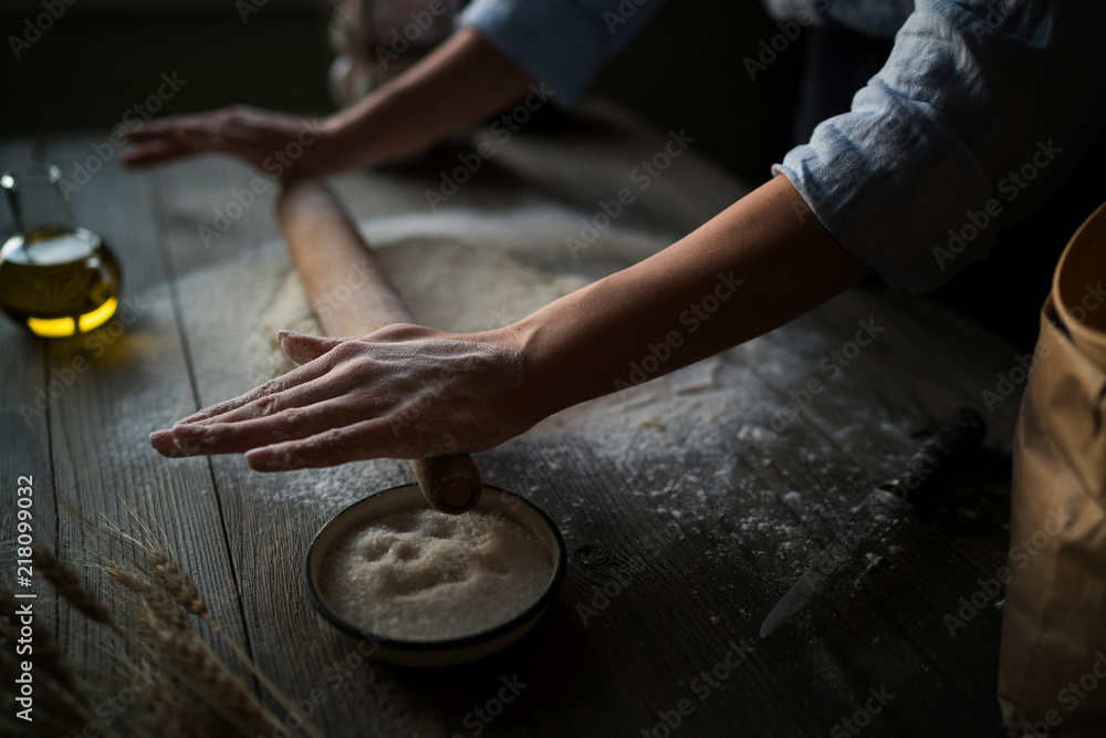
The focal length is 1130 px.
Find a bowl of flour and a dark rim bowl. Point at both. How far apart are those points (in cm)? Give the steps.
Bowl of flour: pixel (435, 575), depth ≈ 52.7 cm
Dark rim bowl: pixel (445, 645), depth ≈ 48.4 cm
Offset across the image ≈ 2.4 cm
Depth offset = 52.7 - 48.4 = 4.3 cm
Straight-line distance = sqrt(offset across the image^2 + depth offset^2) = sqrt(2.4^2 + 4.3^2) = 4.9 cm
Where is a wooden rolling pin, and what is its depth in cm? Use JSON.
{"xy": [360, 310], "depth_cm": 68.3}
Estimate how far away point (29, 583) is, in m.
0.556
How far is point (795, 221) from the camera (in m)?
0.569
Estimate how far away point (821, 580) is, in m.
0.567
